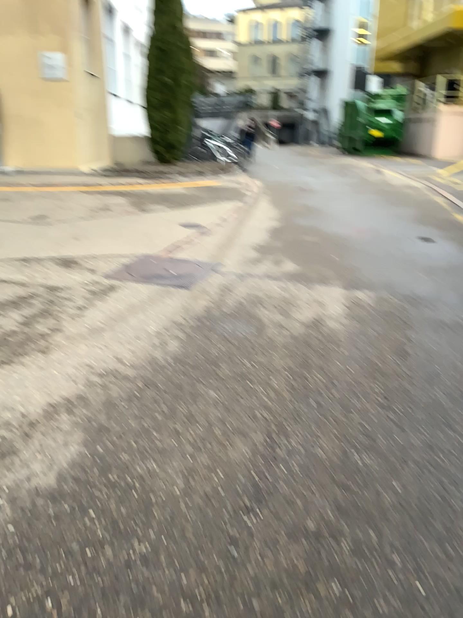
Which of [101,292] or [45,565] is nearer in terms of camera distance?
[45,565]

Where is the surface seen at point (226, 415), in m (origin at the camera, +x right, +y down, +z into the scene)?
(-0.02, 0.54, 2.44)

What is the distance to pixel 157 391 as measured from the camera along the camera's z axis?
8.67 feet

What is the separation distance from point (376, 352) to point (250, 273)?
1781mm

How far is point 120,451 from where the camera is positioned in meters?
2.17

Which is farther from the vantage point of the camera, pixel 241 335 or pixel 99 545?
pixel 241 335

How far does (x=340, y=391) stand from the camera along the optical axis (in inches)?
106

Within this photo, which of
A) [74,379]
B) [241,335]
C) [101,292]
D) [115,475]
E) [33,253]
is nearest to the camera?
[115,475]

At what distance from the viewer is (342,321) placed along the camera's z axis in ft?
11.9

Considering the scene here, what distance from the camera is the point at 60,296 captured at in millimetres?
3900

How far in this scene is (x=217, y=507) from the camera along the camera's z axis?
187 cm

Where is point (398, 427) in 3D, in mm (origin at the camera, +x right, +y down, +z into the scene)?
(786, 587, 2402)

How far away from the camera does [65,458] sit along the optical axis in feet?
6.95

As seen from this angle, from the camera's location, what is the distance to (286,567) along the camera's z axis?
1624mm

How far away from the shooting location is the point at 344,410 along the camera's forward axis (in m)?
2.52

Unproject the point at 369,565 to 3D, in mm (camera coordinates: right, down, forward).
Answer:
(447, 848, 1653)

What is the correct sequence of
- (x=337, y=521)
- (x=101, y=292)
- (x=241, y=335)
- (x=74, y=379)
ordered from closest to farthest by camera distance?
1. (x=337, y=521)
2. (x=74, y=379)
3. (x=241, y=335)
4. (x=101, y=292)

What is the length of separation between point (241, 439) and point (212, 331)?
1214mm

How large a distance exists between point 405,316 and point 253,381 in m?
1.55

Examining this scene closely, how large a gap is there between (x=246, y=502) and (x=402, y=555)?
0.56 metres

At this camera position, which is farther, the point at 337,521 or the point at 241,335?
the point at 241,335

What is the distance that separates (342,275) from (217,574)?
337cm

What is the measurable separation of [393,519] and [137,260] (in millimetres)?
3615
